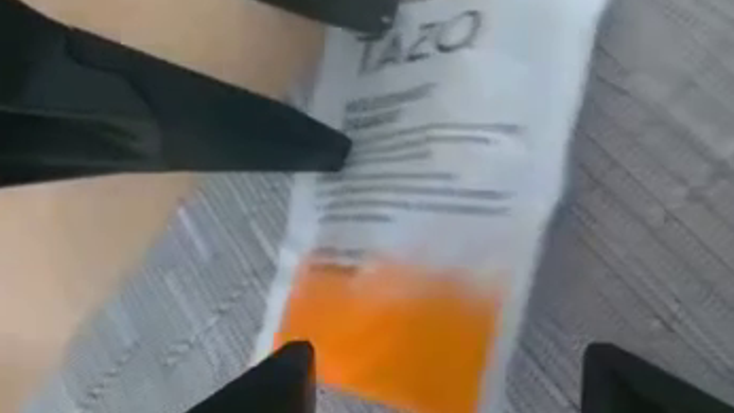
the spot at (x=102, y=382) ↔ the spot at (x=720, y=3) distance (metres):
0.156
the spot at (x=499, y=37) z distance from camera (metres):
0.129
camera-nearest of the spot at (x=30, y=361) and the spot at (x=429, y=308):
spot at (x=429, y=308)
relative depth the spot at (x=102, y=382) wrt the spot at (x=720, y=3) (metres):
0.061
Euclidean distance the spot at (x=499, y=37) to the spot at (x=493, y=1) (metres):
0.008
camera-nearest of the spot at (x=493, y=1) and the spot at (x=677, y=257):
spot at (x=677, y=257)
